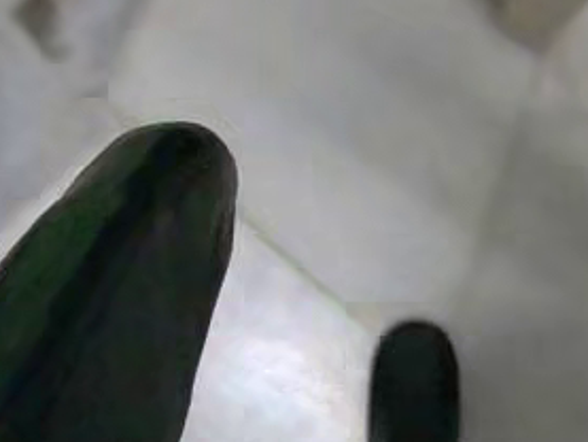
The distance from the camera to the point at (294, 30) is 26.1 inches.
The pale tiled floor at pixel (342, 109) and the point at (552, 66) are 6.6 inches apart.
Straight-line distance, the point at (393, 154) to the point at (294, 30): 4.8 inches.
The point at (555, 402) and the point at (323, 124) sit about 10.6 inches from each other.
